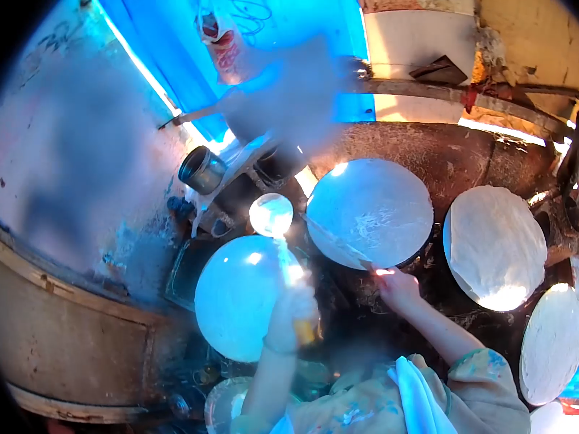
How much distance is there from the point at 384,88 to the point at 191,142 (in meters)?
0.97

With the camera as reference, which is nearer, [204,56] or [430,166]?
[204,56]

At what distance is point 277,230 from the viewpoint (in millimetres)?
492

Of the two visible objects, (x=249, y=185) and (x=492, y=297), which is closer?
(x=492, y=297)

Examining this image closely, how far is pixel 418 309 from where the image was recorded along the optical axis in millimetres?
351

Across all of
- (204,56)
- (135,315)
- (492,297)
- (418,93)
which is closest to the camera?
(492,297)

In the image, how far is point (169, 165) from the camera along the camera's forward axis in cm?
96.8

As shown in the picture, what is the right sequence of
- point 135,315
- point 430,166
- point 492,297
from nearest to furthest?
1. point 492,297
2. point 430,166
3. point 135,315

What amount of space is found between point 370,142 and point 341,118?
0.528 feet

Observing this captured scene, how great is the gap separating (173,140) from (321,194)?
2.660 feet

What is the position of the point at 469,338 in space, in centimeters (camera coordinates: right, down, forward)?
(31.2, 21.1, 25.0)

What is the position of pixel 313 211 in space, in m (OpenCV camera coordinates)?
(0.069, -0.015, 0.645)

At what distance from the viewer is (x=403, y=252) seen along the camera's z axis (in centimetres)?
50.6

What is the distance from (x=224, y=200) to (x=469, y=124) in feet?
2.96

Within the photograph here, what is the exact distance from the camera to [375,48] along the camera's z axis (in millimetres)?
470

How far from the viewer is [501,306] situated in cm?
32.6

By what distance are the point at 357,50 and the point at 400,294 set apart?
26.42 inches

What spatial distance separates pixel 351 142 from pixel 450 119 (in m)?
0.41

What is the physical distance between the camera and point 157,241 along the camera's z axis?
0.94 metres

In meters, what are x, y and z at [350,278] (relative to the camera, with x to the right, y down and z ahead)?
(0.265, 0.270, 0.930)

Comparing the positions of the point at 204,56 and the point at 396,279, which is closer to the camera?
the point at 396,279

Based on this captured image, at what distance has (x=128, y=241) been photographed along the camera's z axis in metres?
0.79

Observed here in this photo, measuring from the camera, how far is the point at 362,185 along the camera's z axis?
638 millimetres
